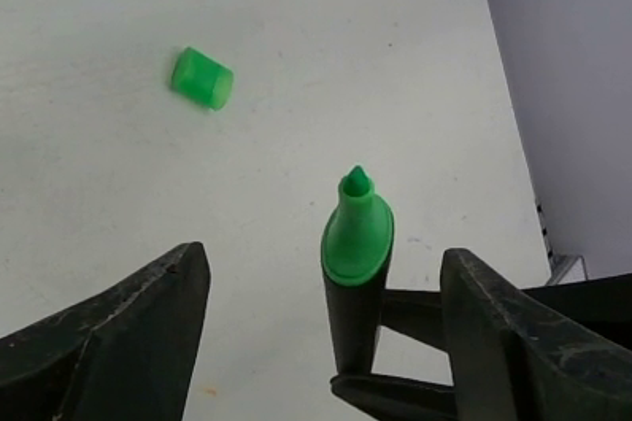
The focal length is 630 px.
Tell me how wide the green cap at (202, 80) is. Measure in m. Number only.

0.034

